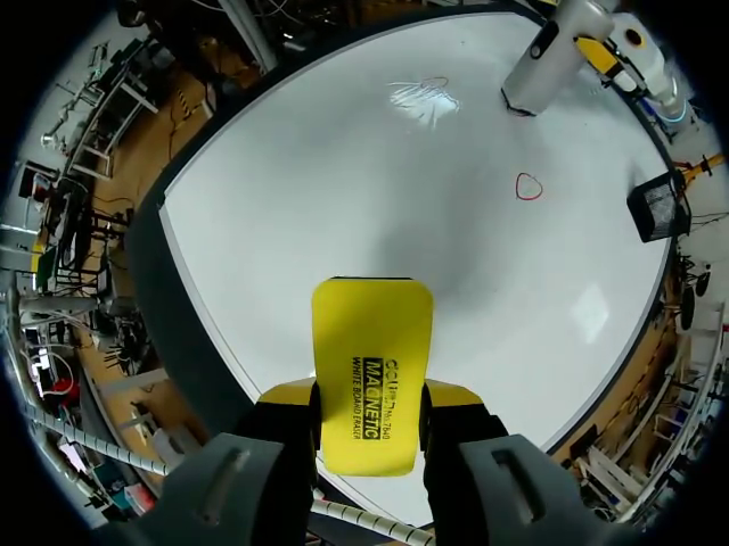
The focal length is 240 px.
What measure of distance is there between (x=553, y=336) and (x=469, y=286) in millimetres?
109

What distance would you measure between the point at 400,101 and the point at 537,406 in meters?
0.362

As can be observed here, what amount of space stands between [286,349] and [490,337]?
0.187m

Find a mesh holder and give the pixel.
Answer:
(655, 205)

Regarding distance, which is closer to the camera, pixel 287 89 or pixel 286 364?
pixel 286 364

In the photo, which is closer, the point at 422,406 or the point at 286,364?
the point at 422,406

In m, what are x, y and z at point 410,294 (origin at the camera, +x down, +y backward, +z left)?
(0.006, -0.091, -0.015)

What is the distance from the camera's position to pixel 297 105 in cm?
22.5

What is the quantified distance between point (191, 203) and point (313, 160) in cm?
17.2

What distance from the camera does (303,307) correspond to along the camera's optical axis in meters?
0.209

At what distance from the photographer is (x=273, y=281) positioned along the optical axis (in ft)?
0.700

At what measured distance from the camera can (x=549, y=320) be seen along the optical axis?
18.6cm

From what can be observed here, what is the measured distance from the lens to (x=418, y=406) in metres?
0.089

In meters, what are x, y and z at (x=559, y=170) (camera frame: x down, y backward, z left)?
(-0.125, -0.190, -0.218)

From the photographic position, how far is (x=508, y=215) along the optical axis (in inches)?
7.69

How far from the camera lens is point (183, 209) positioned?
0.765 ft

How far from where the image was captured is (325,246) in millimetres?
210

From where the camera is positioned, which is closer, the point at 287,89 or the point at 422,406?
the point at 422,406
